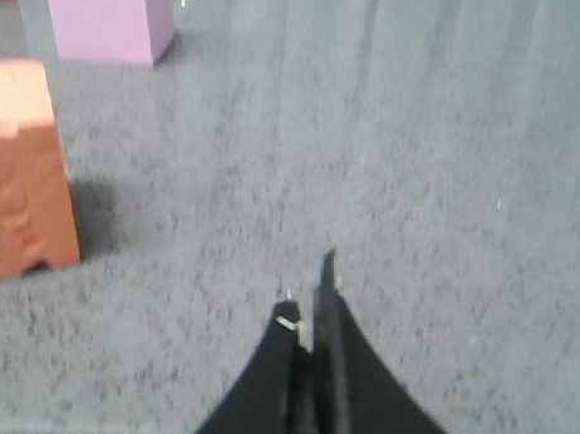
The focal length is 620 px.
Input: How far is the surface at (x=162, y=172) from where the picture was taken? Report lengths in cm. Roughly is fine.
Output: 30 cm
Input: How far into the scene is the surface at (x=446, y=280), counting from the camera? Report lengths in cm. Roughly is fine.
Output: 24 cm
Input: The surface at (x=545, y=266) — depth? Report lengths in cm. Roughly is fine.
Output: 25 cm
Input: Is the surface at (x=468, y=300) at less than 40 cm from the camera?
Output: yes
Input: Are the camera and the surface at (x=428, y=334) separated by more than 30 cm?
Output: no
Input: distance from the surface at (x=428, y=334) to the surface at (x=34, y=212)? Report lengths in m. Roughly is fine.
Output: 0.14 m
